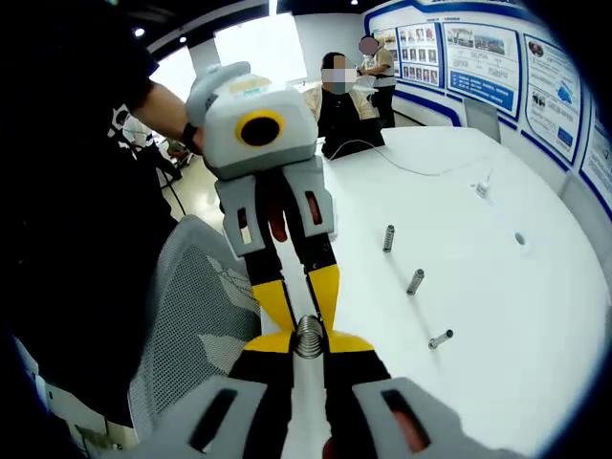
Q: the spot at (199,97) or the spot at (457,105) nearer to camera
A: the spot at (199,97)
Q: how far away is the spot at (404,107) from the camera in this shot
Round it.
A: around 277 cm
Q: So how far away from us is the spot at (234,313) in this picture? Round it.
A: around 31 cm
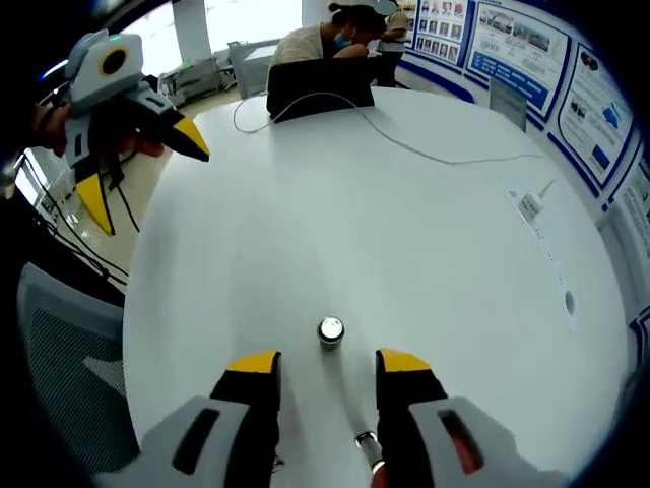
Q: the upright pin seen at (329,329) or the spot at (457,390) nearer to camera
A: the upright pin seen at (329,329)
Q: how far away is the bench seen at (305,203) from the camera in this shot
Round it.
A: around 23 cm
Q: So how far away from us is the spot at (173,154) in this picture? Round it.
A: around 31 cm
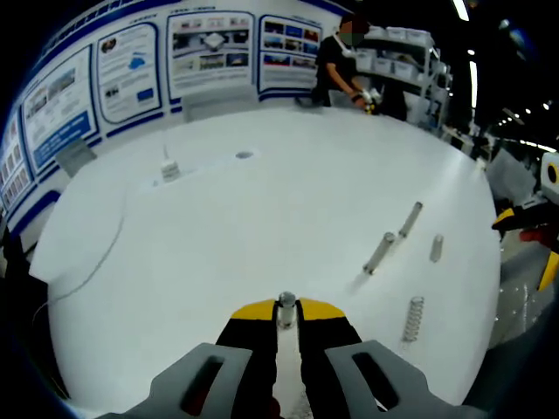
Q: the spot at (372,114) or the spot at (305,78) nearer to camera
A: the spot at (372,114)
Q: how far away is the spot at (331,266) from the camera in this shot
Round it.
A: around 20 cm
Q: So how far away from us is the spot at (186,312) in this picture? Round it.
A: around 15 cm
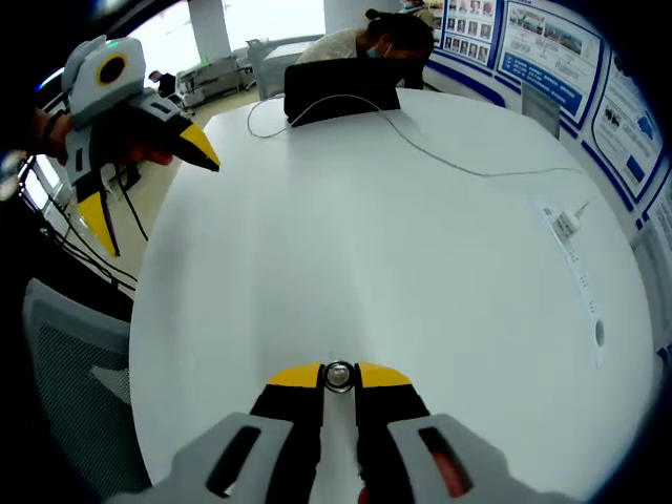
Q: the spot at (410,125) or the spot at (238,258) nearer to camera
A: the spot at (238,258)
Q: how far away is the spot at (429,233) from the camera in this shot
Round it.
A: around 21 cm
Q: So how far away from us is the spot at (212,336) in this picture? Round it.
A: around 16 cm
